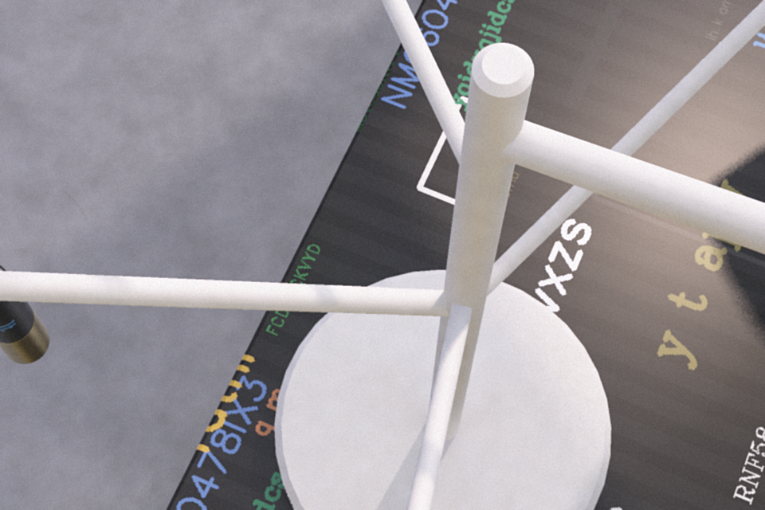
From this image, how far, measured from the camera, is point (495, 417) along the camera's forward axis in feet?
1.77

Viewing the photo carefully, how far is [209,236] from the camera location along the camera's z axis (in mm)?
1447

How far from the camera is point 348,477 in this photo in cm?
53.1

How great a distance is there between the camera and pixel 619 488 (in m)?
0.54

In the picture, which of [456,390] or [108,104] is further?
[108,104]

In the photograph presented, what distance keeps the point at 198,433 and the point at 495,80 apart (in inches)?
44.41

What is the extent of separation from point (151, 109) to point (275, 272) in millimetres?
241

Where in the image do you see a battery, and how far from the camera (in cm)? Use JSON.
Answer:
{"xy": [21, 332], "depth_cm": 39.5}

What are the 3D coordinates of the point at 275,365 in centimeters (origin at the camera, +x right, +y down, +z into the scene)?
(-4.4, 4.6, 56.3)

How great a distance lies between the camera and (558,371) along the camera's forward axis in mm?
548

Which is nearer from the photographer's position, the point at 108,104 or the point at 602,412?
the point at 602,412

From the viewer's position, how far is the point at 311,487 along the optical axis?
1.739ft

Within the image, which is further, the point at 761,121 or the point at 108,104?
the point at 108,104

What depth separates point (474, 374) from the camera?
0.55 m

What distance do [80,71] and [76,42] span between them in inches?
1.49

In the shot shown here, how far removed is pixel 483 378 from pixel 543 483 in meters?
0.05

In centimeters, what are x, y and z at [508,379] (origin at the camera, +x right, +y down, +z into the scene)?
(5.1, 5.0, 54.7)

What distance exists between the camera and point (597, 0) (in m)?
0.63
